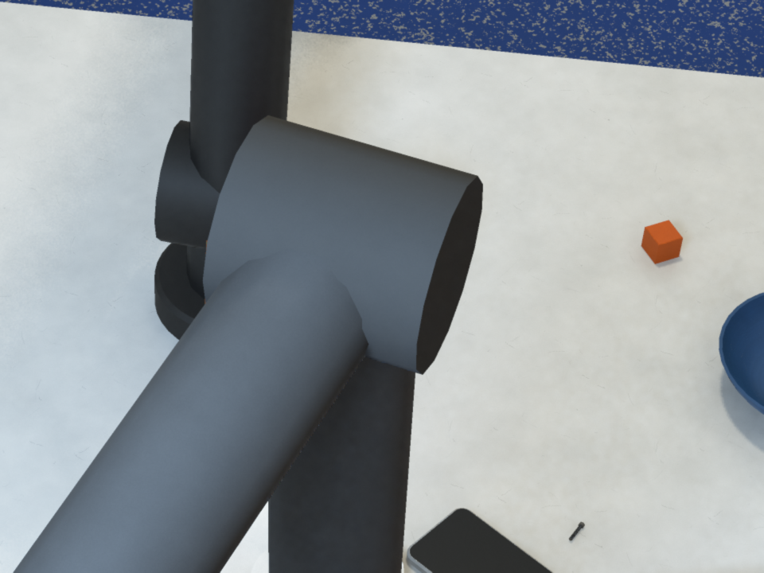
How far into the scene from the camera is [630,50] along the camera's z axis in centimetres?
369.6

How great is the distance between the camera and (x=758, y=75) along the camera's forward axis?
3675mm

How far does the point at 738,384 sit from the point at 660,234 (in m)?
0.181

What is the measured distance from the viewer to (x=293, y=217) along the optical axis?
1.119m

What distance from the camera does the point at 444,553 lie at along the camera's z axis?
1910mm

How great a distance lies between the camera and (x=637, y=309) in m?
2.123

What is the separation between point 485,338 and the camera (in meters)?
2.087

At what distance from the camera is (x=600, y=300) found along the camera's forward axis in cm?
212.8

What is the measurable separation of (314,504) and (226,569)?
2.051 feet

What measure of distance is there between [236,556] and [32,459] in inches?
7.70

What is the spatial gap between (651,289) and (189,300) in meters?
0.410

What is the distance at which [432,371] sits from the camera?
2.057 metres

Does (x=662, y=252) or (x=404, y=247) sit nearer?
(x=404, y=247)

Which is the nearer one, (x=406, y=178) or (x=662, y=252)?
(x=406, y=178)

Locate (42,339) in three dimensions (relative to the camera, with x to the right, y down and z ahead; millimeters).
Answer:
(-286, 45, 2053)

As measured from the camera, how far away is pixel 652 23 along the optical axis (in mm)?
3745

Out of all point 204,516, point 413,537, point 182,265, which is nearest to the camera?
point 204,516

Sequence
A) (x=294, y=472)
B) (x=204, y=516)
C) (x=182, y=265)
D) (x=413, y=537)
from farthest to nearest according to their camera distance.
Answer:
1. (x=182, y=265)
2. (x=413, y=537)
3. (x=294, y=472)
4. (x=204, y=516)

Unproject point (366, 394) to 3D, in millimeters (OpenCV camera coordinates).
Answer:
(-8, 53, 1198)

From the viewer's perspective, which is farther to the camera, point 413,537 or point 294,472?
point 413,537

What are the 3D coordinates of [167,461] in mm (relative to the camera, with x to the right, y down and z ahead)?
(-94, 76, 1066)

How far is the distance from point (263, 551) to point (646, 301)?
17.33 inches

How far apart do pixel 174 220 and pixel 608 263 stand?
1.365ft
